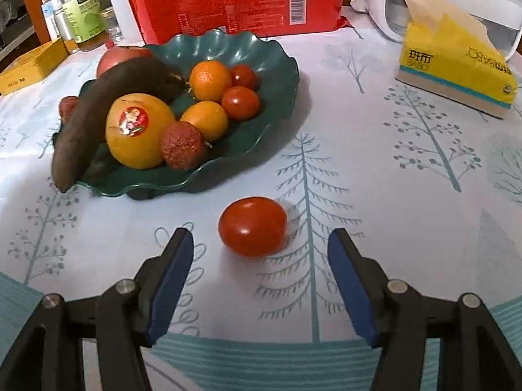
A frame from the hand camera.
**Question:** Set the gripper width for the tomato located at (253, 226): how wide is it?
A. 0.036 metres
B. 0.063 metres
C. 0.021 metres
**Answer:** A

**Question:** What's the range from the camera to the tomato located at (253, 226)?
A. 0.250 metres
B. 0.134 metres
**Answer:** B

**Question:** Next, the distance between the tomato located at (253, 226) and the plate located at (277, 79).
A. 0.154 metres
B. 0.282 metres
C. 0.943 metres
D. 0.516 metres
**Answer:** A

**Question:** Please tell me the depth of the plate located at (277, 79) as seen from the camera.
A. 1.316 metres
B. 0.748 metres
C. 0.241 metres
D. 0.425 metres
**Answer:** C

